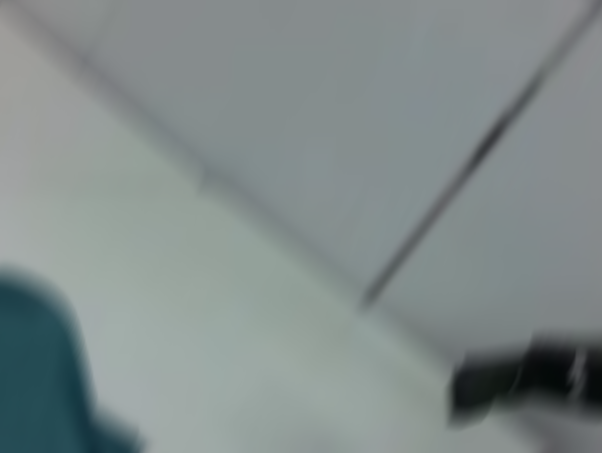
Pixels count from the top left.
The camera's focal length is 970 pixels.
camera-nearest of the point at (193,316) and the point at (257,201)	the point at (193,316)
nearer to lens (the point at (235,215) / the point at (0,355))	the point at (0,355)
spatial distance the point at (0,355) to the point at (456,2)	621 millimetres
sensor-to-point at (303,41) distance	925 millimetres
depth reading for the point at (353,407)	674 millimetres
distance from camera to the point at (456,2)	868 millimetres
